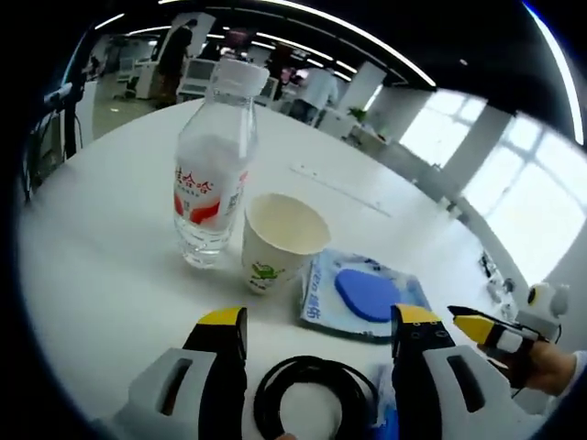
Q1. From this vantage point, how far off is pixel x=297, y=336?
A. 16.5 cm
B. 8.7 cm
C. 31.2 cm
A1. A

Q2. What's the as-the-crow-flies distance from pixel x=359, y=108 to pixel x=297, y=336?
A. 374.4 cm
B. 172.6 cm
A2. A

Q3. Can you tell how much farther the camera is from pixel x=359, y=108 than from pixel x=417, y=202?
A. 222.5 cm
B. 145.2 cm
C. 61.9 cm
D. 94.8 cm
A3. A

